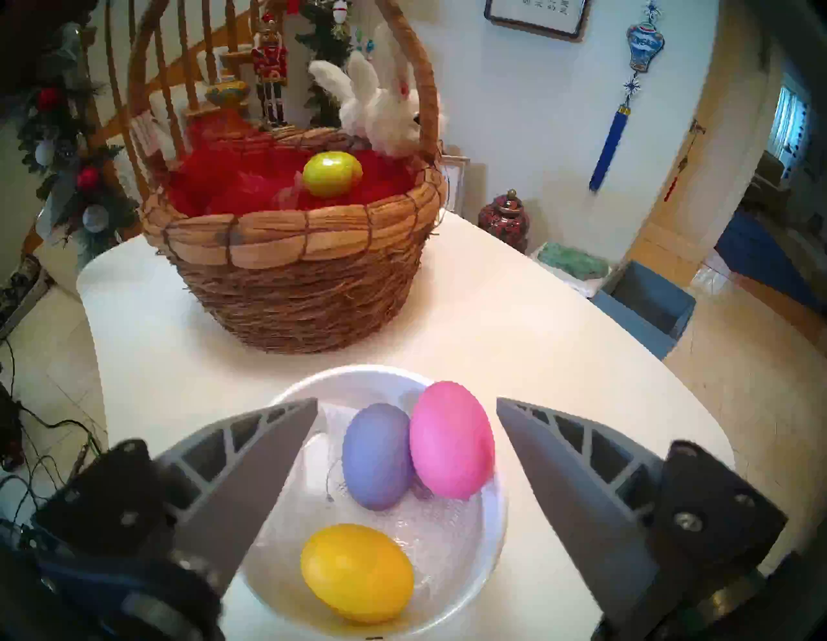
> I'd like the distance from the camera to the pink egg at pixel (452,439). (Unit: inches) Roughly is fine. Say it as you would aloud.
Five inches.
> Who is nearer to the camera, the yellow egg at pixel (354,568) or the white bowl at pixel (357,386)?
The yellow egg.
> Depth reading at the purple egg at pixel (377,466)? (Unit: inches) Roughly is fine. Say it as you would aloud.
Six inches.
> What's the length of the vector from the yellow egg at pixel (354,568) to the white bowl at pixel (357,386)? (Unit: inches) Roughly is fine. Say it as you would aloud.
Four inches.
